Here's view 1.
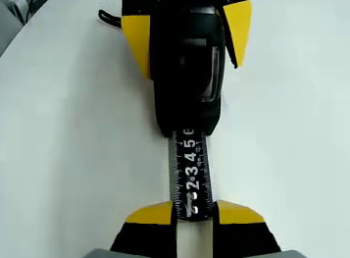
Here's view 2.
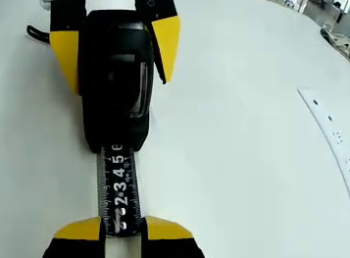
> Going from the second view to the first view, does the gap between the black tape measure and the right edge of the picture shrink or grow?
Shrink
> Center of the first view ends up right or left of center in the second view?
Left
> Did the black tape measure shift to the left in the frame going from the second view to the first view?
No
